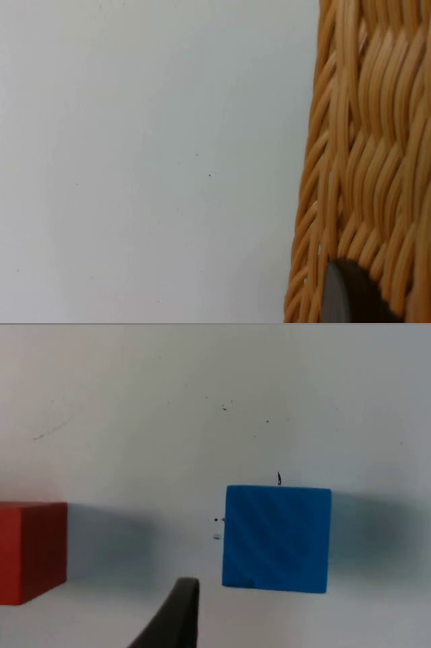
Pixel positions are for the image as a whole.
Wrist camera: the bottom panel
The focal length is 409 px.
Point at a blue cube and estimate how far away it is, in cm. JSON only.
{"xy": [277, 537], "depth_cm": 19.0}
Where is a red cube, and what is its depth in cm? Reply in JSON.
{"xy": [30, 552], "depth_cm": 21.5}
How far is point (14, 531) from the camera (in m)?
0.205
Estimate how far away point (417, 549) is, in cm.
23.3
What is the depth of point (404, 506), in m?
0.233
